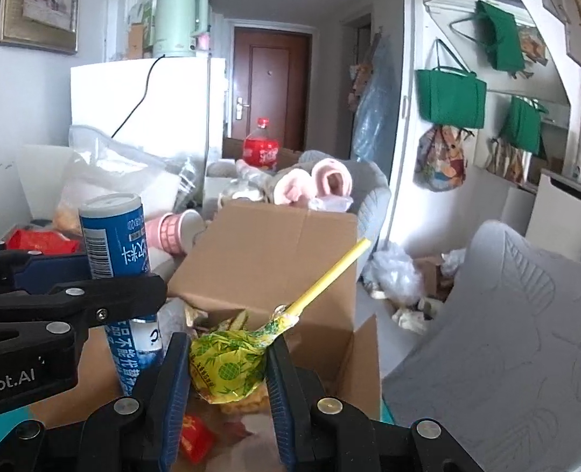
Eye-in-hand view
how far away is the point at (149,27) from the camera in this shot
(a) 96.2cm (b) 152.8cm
(a)
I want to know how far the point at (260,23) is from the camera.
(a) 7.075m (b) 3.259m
(b)
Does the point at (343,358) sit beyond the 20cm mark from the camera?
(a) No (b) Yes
(b)
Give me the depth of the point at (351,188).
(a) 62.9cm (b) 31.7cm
(a)
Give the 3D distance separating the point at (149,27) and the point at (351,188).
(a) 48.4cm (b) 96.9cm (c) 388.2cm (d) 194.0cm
(b)
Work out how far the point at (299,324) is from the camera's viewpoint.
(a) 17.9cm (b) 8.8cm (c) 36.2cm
(c)
